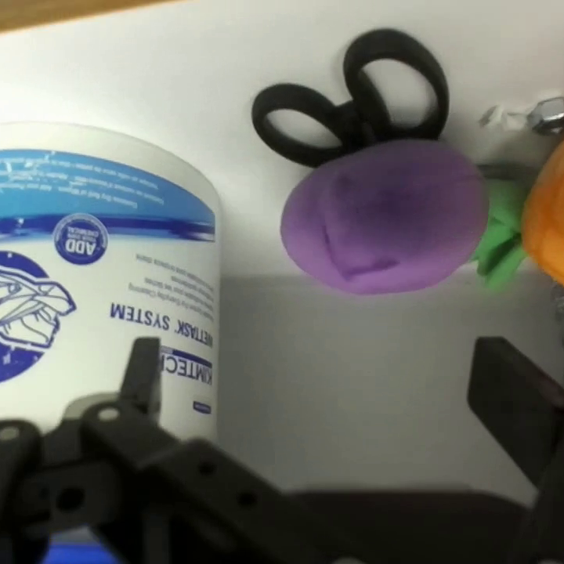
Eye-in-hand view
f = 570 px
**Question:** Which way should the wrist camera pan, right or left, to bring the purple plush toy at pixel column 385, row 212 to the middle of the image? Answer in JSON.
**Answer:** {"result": "right"}

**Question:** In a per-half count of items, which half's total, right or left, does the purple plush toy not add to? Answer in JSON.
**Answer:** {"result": "left"}

